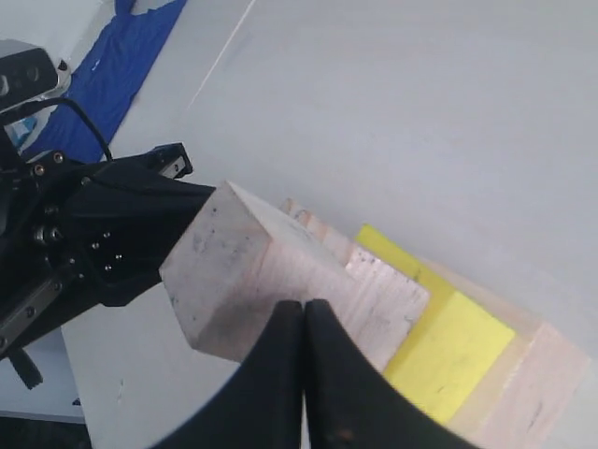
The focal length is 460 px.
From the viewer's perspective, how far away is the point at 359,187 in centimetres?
43.5

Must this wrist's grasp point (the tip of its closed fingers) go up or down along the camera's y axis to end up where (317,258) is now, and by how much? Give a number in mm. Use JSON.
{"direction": "up", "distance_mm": 18}

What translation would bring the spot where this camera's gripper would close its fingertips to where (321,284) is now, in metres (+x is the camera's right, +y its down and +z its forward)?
(0.006, -0.010, 0.017)

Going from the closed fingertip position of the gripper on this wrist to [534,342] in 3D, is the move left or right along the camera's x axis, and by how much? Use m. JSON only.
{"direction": "right", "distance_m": 0.103}

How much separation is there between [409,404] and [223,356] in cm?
6.8

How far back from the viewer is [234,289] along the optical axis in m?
0.12

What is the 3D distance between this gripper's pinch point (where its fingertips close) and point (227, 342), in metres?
0.02

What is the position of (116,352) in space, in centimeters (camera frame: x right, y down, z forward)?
(-23.4, 18.8, 60.2)

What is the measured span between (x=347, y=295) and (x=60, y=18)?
2061 mm

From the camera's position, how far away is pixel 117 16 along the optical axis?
4.975 ft

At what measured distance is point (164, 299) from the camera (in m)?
0.58

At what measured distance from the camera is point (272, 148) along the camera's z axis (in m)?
0.56

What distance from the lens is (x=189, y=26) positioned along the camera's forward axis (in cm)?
97.0

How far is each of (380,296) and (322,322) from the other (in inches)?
2.59

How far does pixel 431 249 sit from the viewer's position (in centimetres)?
35.5

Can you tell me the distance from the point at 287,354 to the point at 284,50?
0.61 m

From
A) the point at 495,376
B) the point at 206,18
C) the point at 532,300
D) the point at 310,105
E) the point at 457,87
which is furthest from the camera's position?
the point at 206,18

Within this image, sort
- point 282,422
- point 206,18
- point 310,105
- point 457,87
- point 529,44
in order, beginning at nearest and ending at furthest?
point 282,422
point 529,44
point 457,87
point 310,105
point 206,18

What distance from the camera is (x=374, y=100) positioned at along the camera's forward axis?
0.47m

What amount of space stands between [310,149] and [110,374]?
0.38 m

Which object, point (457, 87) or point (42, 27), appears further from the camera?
point (42, 27)

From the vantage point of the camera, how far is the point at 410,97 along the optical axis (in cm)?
44.0

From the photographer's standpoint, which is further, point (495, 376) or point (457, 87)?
point (457, 87)

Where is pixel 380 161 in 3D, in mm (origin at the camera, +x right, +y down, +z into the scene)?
(78, -42, 430)

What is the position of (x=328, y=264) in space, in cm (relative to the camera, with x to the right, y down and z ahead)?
(0.9, 1.7, 13.8)

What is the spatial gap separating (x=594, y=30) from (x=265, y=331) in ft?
1.20

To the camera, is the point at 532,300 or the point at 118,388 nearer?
the point at 532,300
